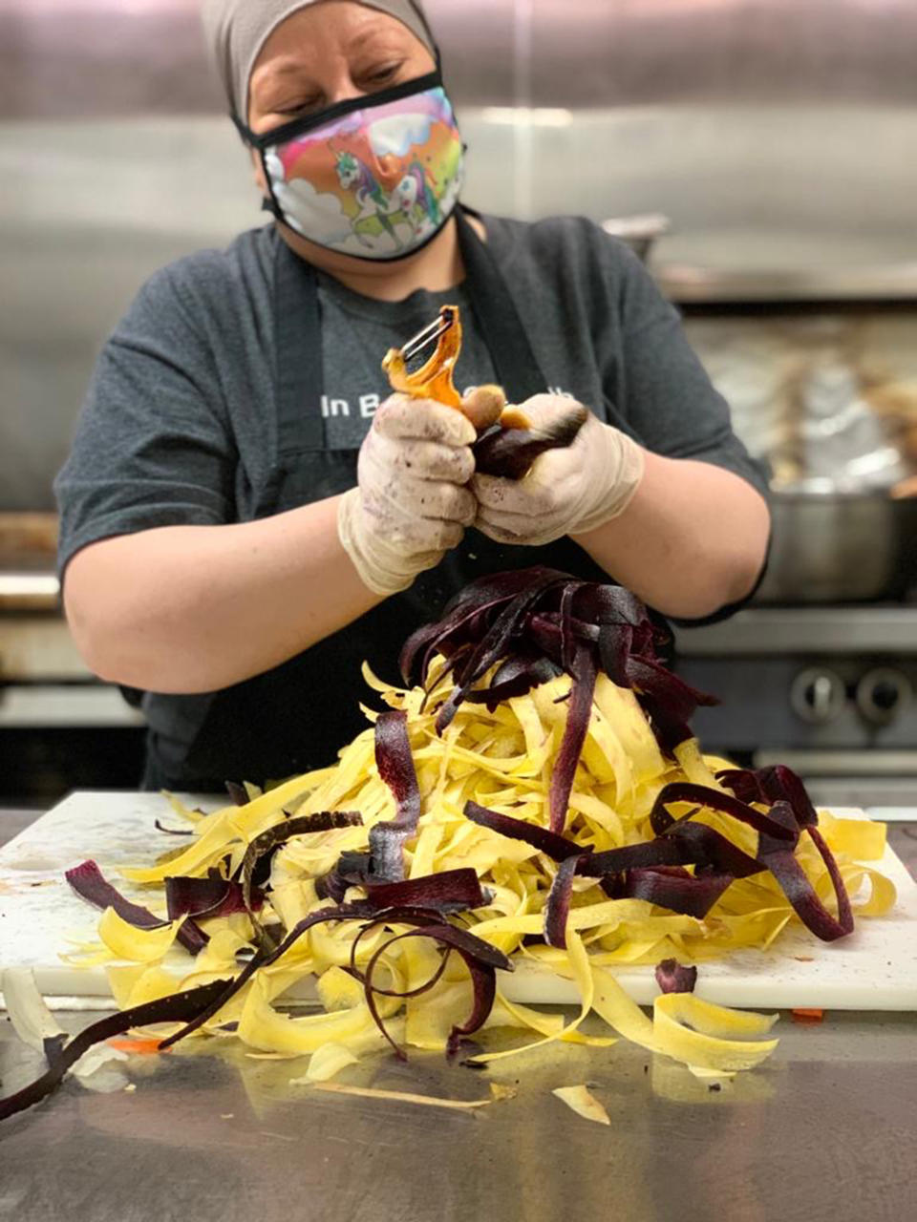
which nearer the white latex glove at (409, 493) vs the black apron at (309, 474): white latex glove
